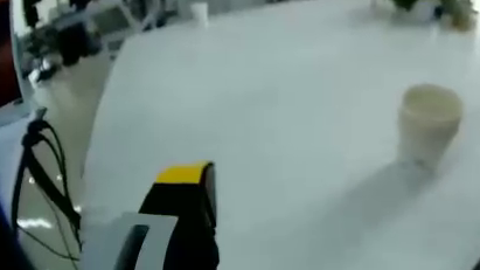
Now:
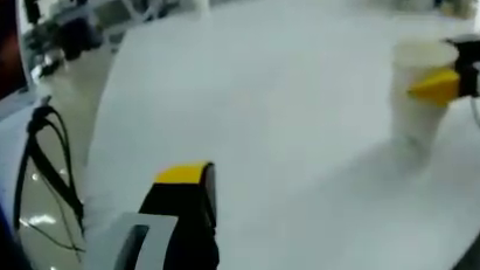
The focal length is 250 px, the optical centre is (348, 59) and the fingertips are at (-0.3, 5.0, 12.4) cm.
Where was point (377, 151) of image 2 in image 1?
[383, 168]
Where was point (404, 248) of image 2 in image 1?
[412, 265]
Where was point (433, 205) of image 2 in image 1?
[441, 222]
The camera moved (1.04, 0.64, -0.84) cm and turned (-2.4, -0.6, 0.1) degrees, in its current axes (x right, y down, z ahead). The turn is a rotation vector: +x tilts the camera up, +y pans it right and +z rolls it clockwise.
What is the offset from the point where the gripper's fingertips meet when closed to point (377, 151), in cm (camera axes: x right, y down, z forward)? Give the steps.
In image 1: (383, 168)
Lens distortion: small
Without the rotation = (383, 168) rotated by (2.4, 0.6, -0.1) degrees = (385, 156)
Parallax in x = 385 - 377 = 8 px, too small to triangulate
Estimated depth ≈ 33.2 cm
Right of the camera ≈ 4.1 cm
Down from the camera ≈ 12.9 cm
From the fingertips = (right, down, depth) - fingertips = (4.1, 12.9, 33.2) - (-0.3, 5.0, 12.4) = (4.4, 7.9, 20.8) cm
Between the fingers? no
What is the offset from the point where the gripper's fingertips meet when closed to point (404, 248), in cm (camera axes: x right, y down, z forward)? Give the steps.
In image 1: (412, 265)
Lens distortion: too large to triangulate
Estimated depth ≈ 20.0 cm
Right of the camera ≈ 5.8 cm
Down from the camera ≈ 19.7 cm
From the fingertips = (right, down, depth) - fingertips = (5.8, 19.7, 20.0) - (-0.3, 5.0, 12.4) = (6.1, 14.7, 7.6) cm
Between the fingers? no
